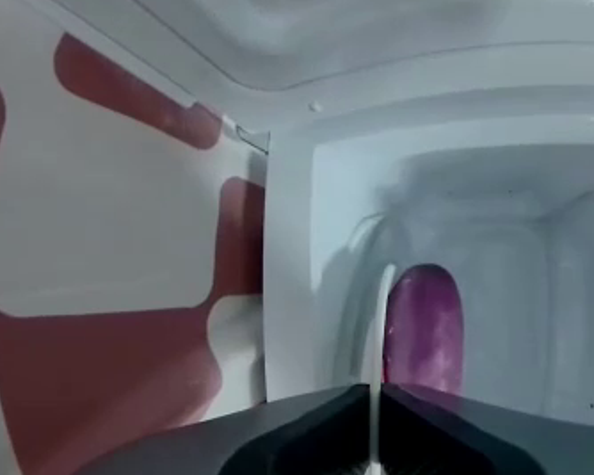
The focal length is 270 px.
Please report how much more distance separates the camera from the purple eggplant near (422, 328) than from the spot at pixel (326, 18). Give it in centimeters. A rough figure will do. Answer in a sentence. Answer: The purple eggplant near (422, 328) is 6 centimetres farther back.
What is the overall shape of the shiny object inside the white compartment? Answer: Long and rounded
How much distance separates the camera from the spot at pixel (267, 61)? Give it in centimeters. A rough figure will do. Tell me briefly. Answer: Maybe 9 centimetres.
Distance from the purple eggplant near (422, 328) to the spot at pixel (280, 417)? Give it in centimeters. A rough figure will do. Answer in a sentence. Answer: It's about 9 centimetres.
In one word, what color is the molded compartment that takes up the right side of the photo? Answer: White
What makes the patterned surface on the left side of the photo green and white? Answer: The patterned surface isn't green and white; it's reddish-brown and white.
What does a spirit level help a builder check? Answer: It helps check whether a surface is perfectly horizontal or vertical.
